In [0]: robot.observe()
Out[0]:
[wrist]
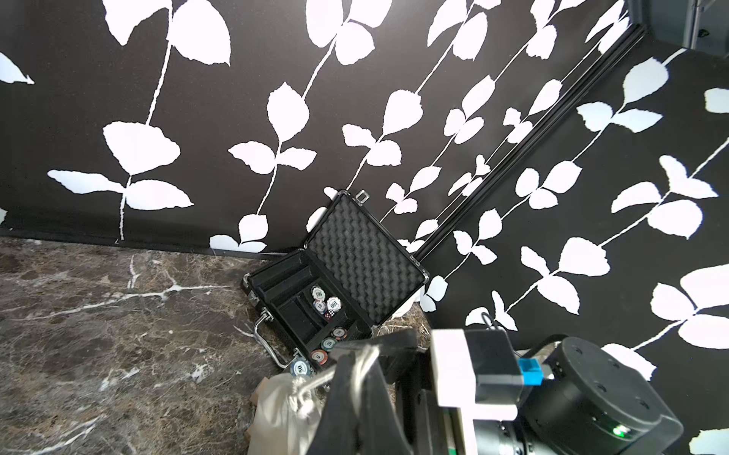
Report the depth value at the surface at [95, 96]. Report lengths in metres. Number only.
0.365
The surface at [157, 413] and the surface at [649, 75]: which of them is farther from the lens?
surface at [649, 75]
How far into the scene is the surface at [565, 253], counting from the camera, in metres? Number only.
0.709
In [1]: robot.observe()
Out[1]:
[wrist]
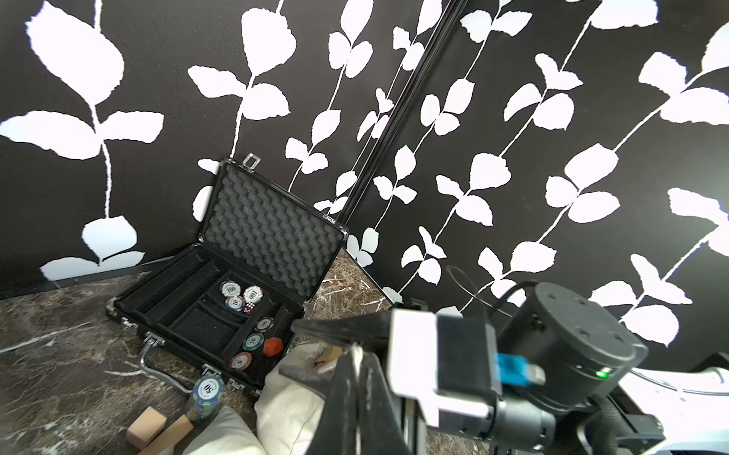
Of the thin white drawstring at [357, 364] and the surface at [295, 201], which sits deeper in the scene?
surface at [295, 201]
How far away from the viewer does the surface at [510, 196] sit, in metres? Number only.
0.679
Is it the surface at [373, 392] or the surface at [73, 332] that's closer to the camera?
surface at [373, 392]
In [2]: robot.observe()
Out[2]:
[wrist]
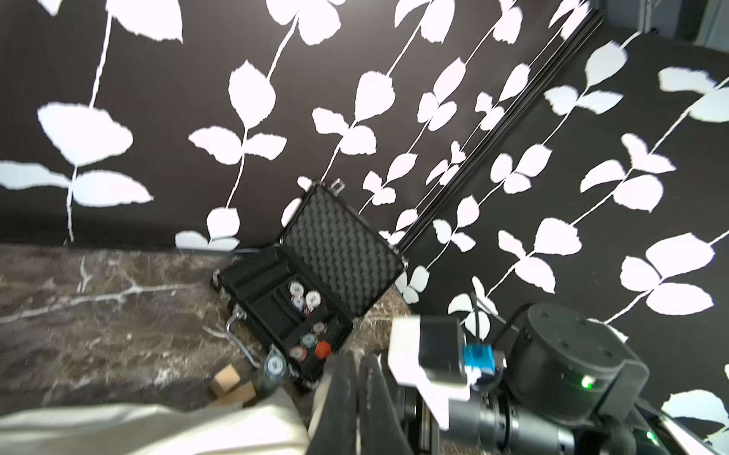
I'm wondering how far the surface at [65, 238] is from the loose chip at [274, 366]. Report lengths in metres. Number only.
0.447
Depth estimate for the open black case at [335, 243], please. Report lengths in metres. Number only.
0.660
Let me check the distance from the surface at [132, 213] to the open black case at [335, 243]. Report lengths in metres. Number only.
0.419
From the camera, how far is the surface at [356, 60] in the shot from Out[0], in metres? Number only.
0.467
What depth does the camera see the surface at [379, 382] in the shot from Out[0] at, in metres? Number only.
0.076
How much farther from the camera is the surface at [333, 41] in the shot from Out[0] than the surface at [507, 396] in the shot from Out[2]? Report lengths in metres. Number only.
0.227
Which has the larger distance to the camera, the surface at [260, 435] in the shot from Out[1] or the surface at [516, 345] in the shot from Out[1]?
surface at [260, 435] in the shot from Out[1]
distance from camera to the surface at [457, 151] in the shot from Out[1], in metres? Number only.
0.750
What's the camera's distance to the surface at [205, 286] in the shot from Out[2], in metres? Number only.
0.540
